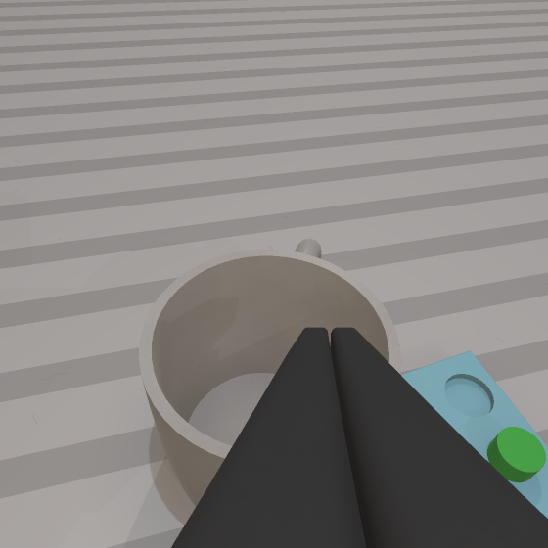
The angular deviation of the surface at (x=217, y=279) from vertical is 0°.
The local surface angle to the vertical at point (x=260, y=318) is 2°.
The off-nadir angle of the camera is 44°.
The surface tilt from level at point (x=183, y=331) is 89°.
